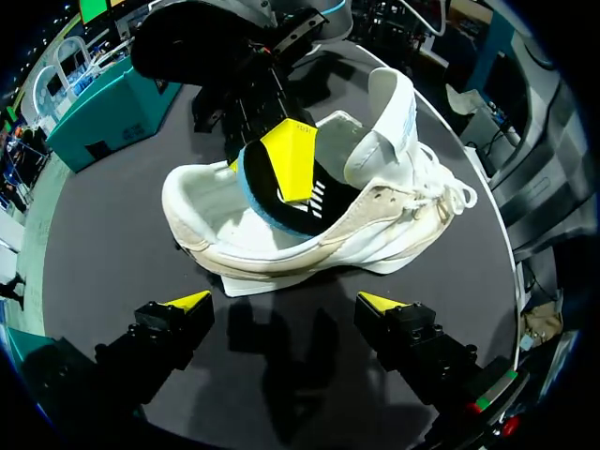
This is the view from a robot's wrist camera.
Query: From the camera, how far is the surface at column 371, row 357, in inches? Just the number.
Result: 5.9
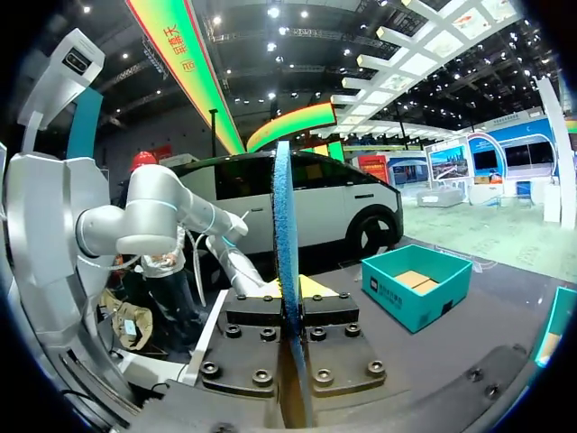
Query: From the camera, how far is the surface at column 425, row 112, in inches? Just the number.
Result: 252.5
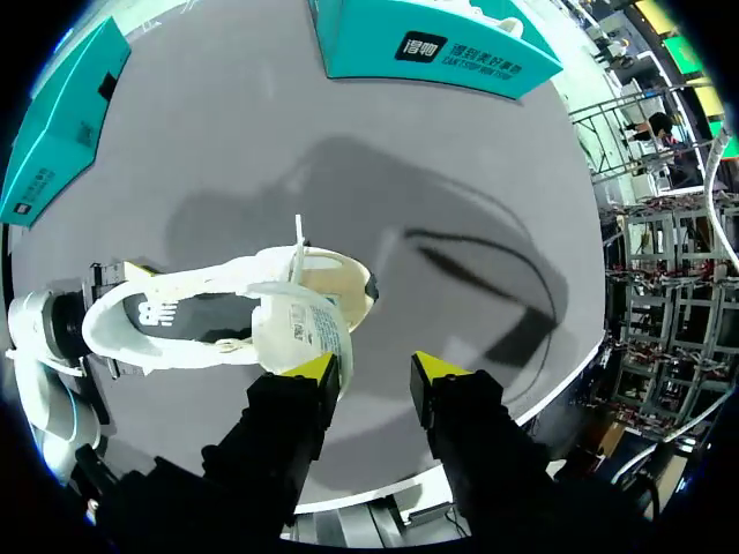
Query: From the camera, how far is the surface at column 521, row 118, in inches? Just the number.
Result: 13.5
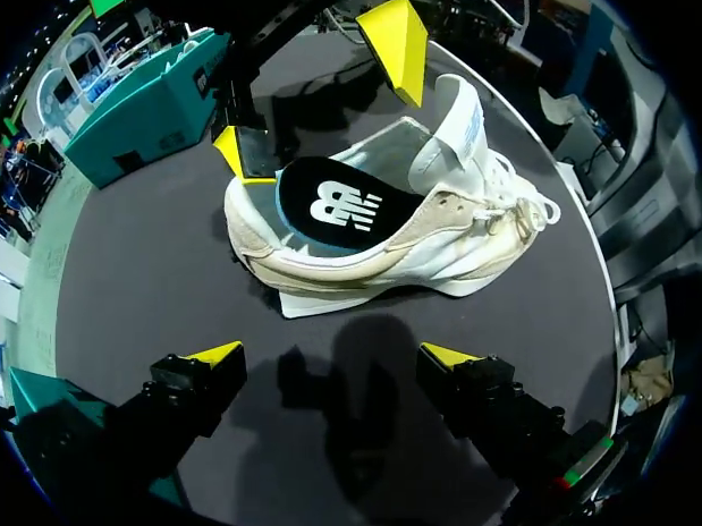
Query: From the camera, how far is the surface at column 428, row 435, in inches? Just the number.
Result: 6.3
